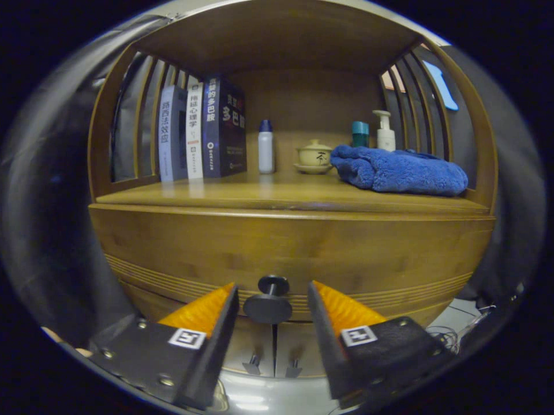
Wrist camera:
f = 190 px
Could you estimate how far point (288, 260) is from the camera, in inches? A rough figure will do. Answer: 6 in.
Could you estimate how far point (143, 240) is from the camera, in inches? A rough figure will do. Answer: 7 in.
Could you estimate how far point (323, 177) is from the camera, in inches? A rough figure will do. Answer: 13 in.
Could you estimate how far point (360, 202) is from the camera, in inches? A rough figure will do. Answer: 6 in.
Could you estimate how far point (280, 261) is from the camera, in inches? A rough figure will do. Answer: 6 in.
